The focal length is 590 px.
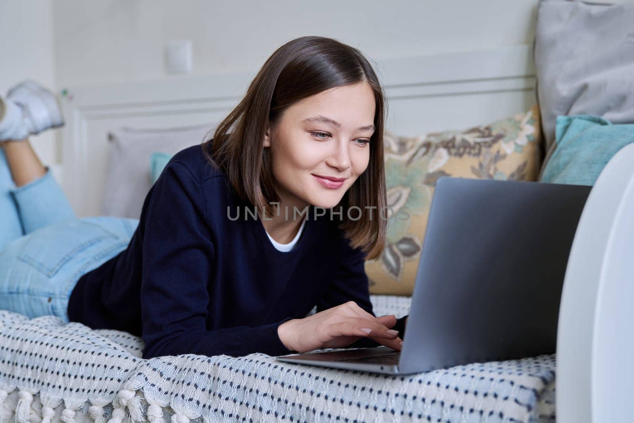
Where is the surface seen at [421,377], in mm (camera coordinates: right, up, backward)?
(101, -160, -566)

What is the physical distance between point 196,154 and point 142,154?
103 cm

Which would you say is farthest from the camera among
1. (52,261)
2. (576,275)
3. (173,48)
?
(173,48)

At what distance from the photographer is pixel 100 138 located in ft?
7.29

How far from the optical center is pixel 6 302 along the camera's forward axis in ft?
3.97

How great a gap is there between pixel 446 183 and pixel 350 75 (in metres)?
0.41

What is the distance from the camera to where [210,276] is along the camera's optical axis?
929 millimetres

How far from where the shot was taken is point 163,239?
86 centimetres

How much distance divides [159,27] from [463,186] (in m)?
1.82

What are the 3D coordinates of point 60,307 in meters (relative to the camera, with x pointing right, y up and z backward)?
(-0.51, -0.19, -1.17)

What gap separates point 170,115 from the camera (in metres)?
2.06

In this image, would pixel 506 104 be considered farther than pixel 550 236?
Yes

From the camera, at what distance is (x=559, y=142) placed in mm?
1264

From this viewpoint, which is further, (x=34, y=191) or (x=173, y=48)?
(x=173, y=48)

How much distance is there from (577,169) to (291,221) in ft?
1.72

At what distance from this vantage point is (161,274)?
836 millimetres

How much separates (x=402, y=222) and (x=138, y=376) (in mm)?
766

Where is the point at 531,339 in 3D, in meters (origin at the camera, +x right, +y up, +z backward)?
(0.23, -0.14, -0.63)

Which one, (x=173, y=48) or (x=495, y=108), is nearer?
(x=495, y=108)

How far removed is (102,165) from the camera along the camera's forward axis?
7.26 feet

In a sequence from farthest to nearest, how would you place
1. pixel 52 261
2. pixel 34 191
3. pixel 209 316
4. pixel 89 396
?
pixel 34 191 → pixel 52 261 → pixel 209 316 → pixel 89 396

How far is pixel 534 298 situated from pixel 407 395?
169 millimetres

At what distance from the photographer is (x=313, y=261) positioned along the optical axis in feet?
3.55
